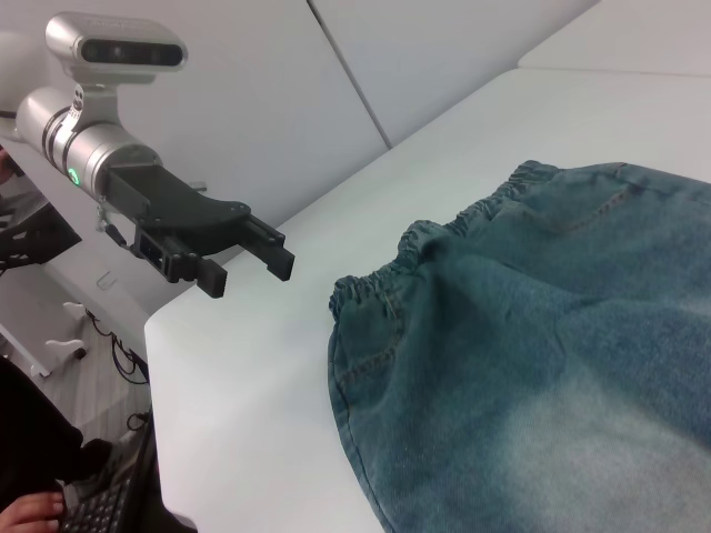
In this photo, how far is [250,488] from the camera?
49.6 cm

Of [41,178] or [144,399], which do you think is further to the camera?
[144,399]

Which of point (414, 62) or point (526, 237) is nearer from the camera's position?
point (526, 237)

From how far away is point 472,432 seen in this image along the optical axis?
41.7 cm

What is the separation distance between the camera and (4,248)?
5.504 feet

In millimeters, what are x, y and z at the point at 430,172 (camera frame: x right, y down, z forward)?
(81, -115, 808)

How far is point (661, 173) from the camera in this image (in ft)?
1.73

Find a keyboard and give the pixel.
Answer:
[101,505]

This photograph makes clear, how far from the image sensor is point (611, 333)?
412 mm

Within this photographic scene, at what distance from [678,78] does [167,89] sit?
56.7 cm

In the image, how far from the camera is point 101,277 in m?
1.78

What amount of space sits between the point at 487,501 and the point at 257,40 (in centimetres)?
64.9

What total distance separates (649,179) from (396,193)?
33.8 centimetres

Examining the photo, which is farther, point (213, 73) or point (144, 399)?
point (144, 399)

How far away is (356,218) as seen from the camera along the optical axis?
0.82 m

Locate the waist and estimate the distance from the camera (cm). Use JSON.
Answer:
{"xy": [411, 250], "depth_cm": 60.7}

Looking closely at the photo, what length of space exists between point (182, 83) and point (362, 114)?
0.24 m

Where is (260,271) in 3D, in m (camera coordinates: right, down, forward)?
(-0.128, 0.004, 0.837)

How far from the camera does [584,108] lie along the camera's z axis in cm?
72.3
